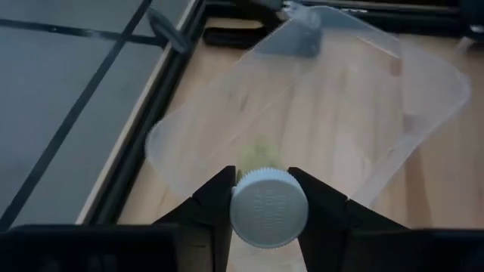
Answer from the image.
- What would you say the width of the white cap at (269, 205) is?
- 1.0 inches
